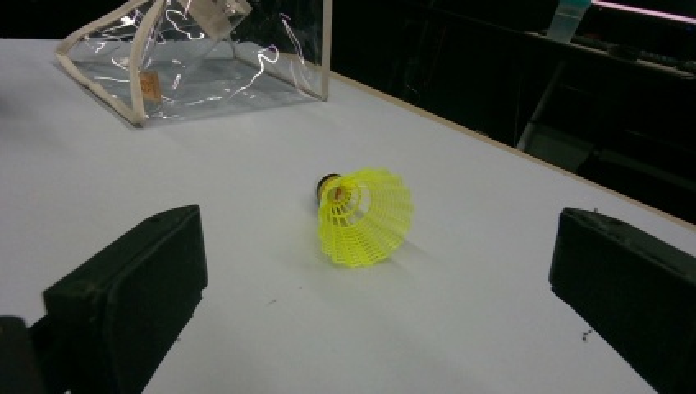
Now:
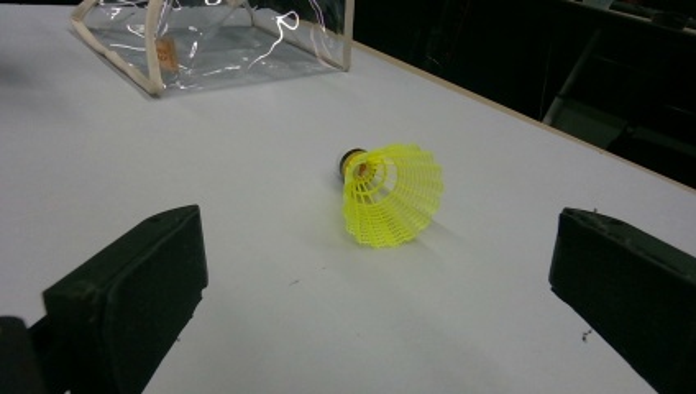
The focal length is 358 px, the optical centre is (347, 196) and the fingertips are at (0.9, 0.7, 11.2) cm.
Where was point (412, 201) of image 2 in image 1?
[385, 222]
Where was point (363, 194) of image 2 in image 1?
[339, 217]
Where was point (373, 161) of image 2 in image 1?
[348, 186]
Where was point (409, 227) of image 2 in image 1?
[383, 247]
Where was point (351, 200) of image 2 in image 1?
[327, 222]
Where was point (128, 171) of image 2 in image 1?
[111, 197]
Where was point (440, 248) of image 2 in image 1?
[414, 267]
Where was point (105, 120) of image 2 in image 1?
[88, 149]
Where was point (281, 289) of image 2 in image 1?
[259, 309]
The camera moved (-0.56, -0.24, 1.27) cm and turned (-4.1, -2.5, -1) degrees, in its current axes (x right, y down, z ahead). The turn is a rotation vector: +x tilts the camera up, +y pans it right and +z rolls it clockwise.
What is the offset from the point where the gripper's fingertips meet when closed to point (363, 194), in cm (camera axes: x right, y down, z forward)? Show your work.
Same point in image 1: (339, 217)
Lens distortion: small
Without the rotation = (339, 217) rotated by (4.1, 2.5, 1) degrees = (354, 191)
Parallax in x = 354 − 363 = -9 px, too small to triangulate
Depth ≈ 24.3 cm
Right of the camera = (x − centre x) × depth ÷ focal length = (363 − 347) × 24.3 ÷ 358 = 1.1 cm
Down from the camera = (y − centre y) × depth ÷ focal length = (194 − 196) × 24.3 ÷ 358 = -0.1 cm
From the fingertips = (right, down, depth) − fingertips = (1.1, -0.1, 24.3) − (0.9, 0.7, 11.2) = (0.2, -0.8, 13.1) cm
Between the fingers? no
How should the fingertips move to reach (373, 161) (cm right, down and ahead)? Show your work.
Same point in image 1: (348, 186)
Lens distortion: small
Without the rotation = (348, 186) rotated by (4.1, 2.5, 1) degrees = (364, 160)
Parallax in x = 364 − 373 = -9 px, too small to triangulate
Depth ≈ 23.8 cm
Right of the camera = (x − centre x) × depth ÷ focal length = (373 − 347) × 23.8 ÷ 358 = 1.7 cm
Down from the camera = (y − centre y) × depth ÷ focal length = (161 − 196) × 23.8 ÷ 358 = -2.3 cm
From the fingertips = (right, down, depth) − fingertips = (1.7, -2.3, 23.8) − (0.9, 0.7, 11.2) = (0.8, -3.0, 12.6) cm
Between the fingers? no
